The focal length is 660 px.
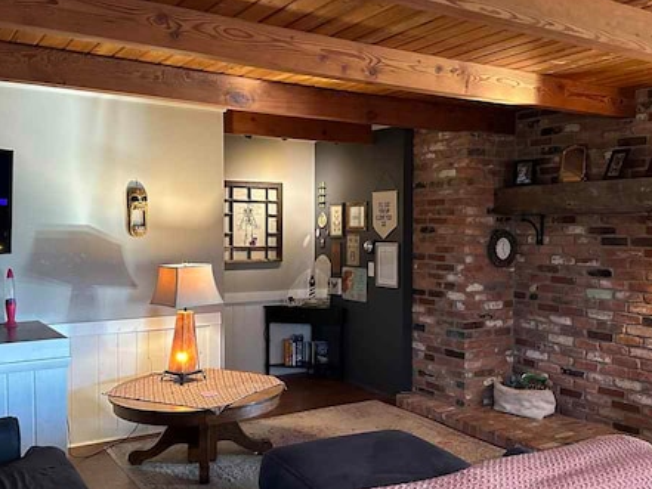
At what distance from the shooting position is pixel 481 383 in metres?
5.04

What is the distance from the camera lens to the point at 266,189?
6.32 m

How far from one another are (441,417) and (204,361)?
1760 millimetres

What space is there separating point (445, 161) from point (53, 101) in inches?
111

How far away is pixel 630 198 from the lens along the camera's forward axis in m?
4.10

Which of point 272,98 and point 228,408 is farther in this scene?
point 272,98

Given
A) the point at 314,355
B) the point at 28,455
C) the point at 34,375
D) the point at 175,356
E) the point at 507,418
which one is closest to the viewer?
the point at 28,455

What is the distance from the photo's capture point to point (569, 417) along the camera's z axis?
4.71 meters

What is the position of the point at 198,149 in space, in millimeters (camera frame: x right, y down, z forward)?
(-893, -664, 4648)

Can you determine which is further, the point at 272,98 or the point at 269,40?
the point at 272,98

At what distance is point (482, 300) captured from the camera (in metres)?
5.07

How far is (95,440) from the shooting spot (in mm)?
4276

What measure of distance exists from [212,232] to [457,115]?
1.94m

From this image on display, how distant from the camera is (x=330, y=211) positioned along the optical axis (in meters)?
6.40

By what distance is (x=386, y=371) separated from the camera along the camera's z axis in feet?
18.5

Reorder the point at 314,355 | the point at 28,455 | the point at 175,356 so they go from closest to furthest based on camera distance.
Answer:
the point at 28,455 < the point at 175,356 < the point at 314,355

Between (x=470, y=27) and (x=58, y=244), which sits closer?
(x=470, y=27)

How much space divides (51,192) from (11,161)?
0.42m

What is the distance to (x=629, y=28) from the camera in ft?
8.84

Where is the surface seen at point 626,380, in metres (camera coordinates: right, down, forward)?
(1.97, 0.90, 4.38)

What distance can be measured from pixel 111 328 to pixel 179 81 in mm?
1704

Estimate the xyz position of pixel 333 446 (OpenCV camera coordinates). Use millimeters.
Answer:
(29, 796, 2597)

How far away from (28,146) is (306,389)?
10.0ft
